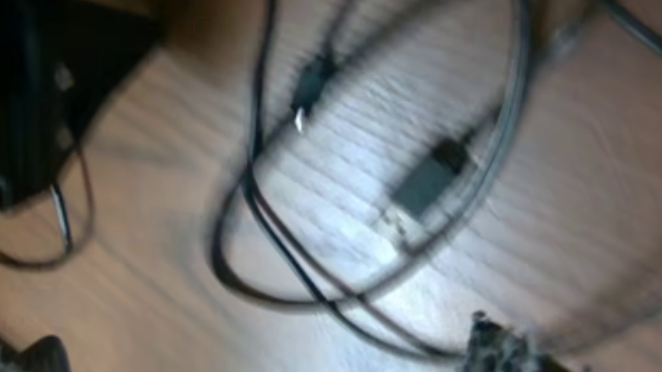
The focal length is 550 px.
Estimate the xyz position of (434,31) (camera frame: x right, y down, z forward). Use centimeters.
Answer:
(3.0, -4.6, 17.0)

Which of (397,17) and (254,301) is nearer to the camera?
(397,17)

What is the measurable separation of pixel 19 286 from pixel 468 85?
0.930 ft

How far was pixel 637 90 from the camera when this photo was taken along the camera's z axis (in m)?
0.157

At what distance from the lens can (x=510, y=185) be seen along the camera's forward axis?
178mm

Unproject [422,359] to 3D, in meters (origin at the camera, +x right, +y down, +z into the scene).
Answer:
(0.033, 0.065, 0.213)

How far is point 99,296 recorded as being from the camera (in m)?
0.282

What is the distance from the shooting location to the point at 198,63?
20.6cm

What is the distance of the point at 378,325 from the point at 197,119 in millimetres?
107

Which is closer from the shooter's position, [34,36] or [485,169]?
[34,36]

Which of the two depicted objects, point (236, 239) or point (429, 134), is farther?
point (236, 239)

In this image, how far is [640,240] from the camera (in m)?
0.169

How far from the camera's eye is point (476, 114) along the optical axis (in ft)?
0.571

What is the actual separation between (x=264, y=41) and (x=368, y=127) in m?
0.047

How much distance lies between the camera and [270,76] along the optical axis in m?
0.196

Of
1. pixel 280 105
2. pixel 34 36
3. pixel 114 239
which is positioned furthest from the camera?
pixel 114 239

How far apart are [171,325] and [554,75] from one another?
0.659ft

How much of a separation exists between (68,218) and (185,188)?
0.280 feet

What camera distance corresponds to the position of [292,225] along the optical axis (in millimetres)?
215

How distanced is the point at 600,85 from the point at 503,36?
2.8cm

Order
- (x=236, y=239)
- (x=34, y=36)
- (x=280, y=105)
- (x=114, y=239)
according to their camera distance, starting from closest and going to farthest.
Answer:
(x=34, y=36)
(x=280, y=105)
(x=236, y=239)
(x=114, y=239)

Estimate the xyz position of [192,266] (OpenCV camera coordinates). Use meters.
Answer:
(-0.064, 0.037, 0.245)

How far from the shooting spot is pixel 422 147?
185 mm
